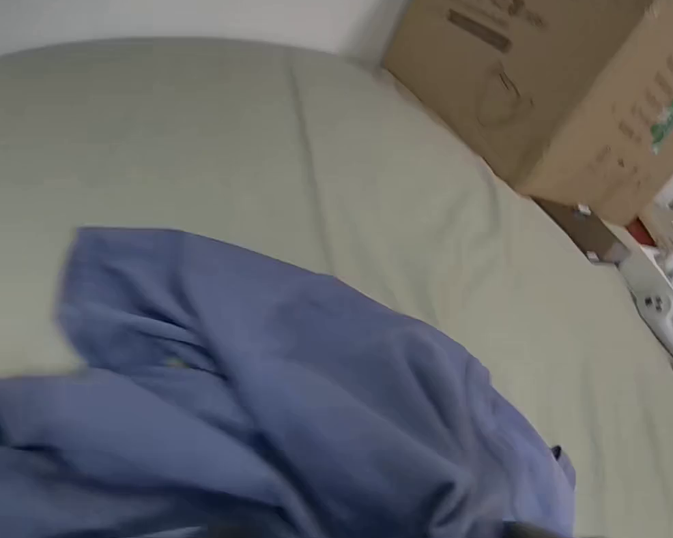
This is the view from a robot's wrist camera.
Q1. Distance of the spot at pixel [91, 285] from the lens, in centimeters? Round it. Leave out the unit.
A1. 24

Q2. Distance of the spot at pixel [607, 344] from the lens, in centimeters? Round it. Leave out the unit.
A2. 40

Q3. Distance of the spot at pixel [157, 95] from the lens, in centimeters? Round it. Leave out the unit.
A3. 49

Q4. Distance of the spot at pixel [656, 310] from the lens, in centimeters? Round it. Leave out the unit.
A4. 50

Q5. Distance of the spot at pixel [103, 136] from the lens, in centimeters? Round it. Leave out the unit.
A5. 39

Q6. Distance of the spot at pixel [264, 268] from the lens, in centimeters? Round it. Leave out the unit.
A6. 28

